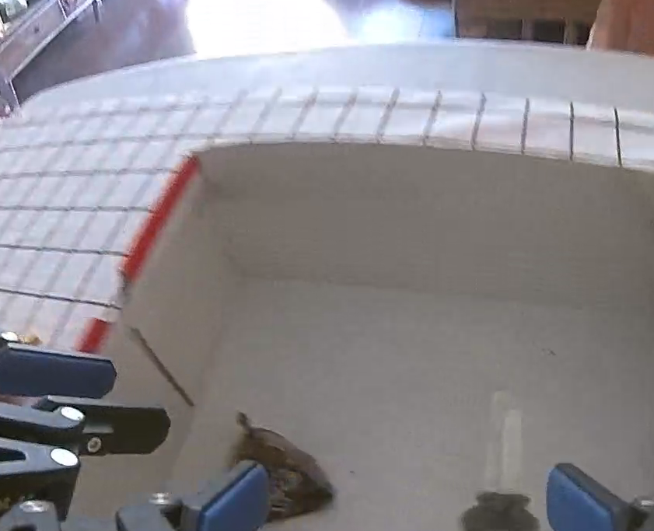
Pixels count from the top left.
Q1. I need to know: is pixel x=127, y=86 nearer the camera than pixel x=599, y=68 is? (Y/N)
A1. N

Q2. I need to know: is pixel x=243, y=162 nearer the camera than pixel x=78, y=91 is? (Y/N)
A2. Y

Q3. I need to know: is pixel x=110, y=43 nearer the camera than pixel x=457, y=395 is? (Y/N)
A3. N

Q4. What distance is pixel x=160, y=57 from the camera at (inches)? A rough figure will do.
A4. 98

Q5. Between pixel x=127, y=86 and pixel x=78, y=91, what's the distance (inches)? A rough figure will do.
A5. 3

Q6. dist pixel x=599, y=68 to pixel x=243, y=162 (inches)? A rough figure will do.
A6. 15

